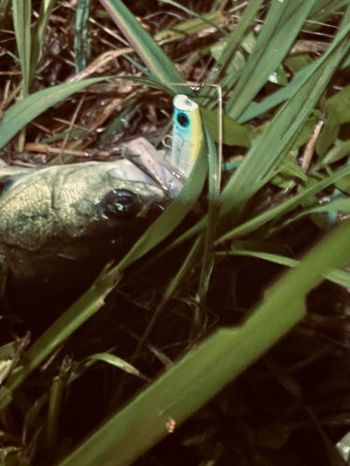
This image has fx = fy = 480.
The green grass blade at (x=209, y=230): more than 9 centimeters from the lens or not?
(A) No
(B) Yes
(B) Yes
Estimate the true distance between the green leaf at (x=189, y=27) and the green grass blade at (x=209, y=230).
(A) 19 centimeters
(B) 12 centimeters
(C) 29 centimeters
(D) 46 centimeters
(B) 12 centimeters
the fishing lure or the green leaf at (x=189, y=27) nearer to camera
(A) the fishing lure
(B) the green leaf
(A) the fishing lure
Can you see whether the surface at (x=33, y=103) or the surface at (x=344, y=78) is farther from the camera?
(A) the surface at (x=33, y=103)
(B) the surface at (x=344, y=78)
(B) the surface at (x=344, y=78)
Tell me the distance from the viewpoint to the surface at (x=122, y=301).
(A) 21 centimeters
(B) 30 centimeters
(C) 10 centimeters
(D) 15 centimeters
(A) 21 centimeters
